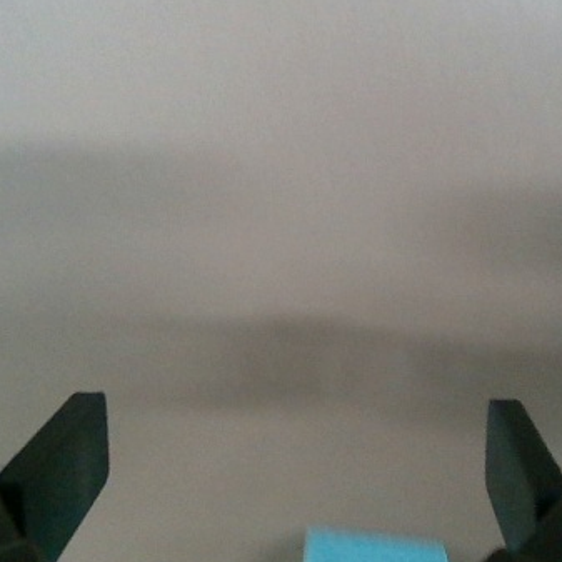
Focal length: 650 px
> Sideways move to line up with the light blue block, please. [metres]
right by 0.009
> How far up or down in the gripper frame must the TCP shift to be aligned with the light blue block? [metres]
down by 0.100
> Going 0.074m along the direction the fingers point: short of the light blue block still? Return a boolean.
True
